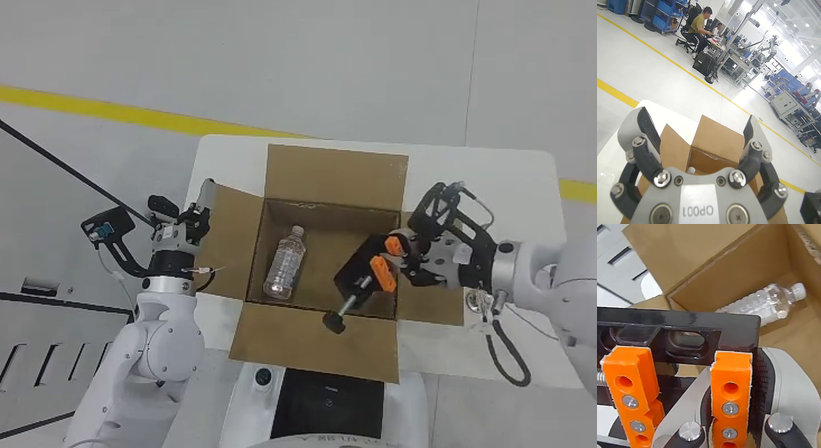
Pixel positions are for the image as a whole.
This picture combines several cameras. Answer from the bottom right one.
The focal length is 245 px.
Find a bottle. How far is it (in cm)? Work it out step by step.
Pixel: (763, 303)
Opposite edges: (756, 291), (771, 322)
Size in the image = √((771 − 756)² + (322 − 291)²) = 34 px
True size ≈ 6.6 cm
Distance from the camera = focal length × true size ÷ size in the image = 245 × 6.6 ÷ 34 = 47.6 cm
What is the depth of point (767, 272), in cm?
48.0
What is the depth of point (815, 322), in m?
0.467
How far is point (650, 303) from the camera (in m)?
0.388
